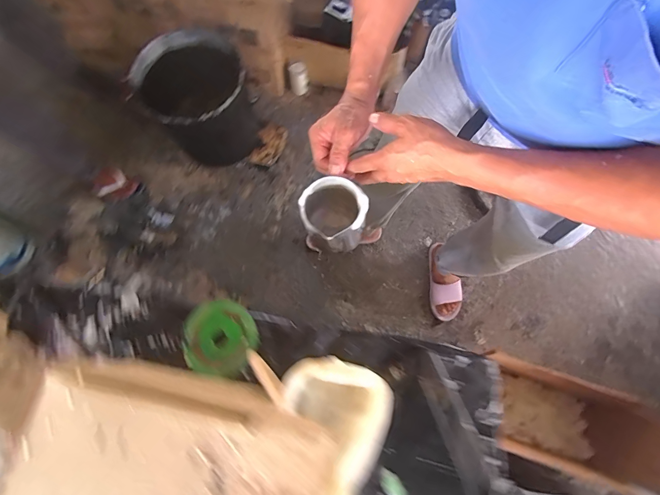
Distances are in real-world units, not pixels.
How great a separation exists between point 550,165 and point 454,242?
0.631 metres

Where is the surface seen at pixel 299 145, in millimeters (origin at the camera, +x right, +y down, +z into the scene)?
(-121, -407, 1334)

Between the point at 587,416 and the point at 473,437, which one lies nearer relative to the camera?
the point at 473,437

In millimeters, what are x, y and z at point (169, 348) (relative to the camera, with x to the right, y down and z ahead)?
(-209, 131, 457)

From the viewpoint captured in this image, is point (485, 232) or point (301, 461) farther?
point (485, 232)

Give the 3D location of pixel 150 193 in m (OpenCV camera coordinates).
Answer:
(-0.662, -0.202, 1.263)

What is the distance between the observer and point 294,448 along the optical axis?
0.285 m

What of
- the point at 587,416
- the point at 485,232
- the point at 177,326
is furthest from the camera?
the point at 587,416

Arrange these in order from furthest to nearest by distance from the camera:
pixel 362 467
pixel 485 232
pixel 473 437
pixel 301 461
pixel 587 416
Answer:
pixel 587 416 > pixel 485 232 > pixel 473 437 > pixel 362 467 > pixel 301 461

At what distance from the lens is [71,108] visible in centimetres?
119.6

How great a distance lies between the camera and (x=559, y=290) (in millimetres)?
1193

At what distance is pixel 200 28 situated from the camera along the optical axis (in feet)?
3.541

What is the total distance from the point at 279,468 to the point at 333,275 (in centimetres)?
94.0

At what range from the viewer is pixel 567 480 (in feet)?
3.550

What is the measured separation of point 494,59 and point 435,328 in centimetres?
101.2

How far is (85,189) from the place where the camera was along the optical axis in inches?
48.43

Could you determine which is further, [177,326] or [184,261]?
[184,261]

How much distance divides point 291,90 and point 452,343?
1149mm

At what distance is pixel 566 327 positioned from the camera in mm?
1163

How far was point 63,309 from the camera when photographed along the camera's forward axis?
18.50 inches

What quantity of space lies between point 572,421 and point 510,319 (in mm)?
324

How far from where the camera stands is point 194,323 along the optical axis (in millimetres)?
460

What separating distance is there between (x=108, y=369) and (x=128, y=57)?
145.0 centimetres
